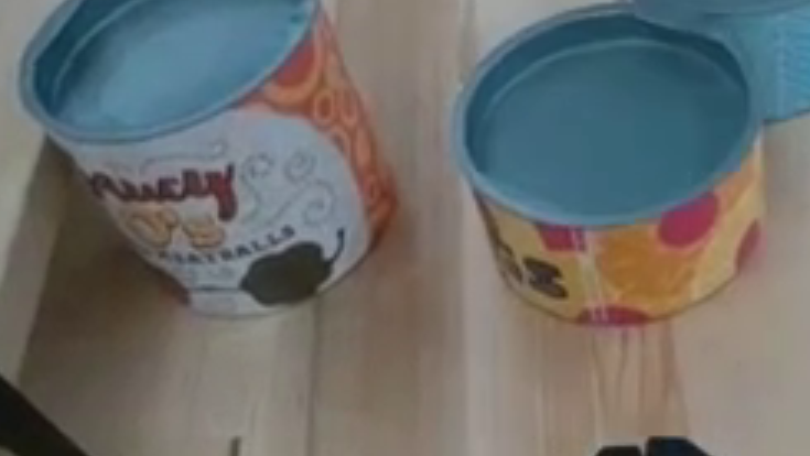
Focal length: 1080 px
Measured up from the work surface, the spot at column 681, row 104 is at 0.03 m.
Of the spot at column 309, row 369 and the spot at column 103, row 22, the spot at column 103, row 22 is higher.
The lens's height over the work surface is 0.18 m.
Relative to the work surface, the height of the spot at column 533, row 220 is 0.03 m.
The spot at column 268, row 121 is 0.05 m above the work surface.
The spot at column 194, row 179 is 0.05 m above the work surface.
